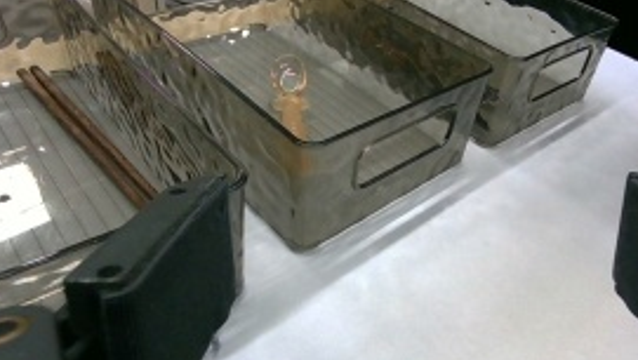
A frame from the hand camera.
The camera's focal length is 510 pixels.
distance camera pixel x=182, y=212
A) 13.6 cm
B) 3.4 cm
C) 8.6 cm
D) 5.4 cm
C)
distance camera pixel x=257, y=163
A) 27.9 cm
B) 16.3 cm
A)
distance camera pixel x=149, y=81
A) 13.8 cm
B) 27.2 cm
B)
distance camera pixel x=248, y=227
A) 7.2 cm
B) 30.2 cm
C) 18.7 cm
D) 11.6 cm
B)
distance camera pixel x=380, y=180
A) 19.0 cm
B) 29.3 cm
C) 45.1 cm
B)
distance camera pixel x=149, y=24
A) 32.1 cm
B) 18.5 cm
A)
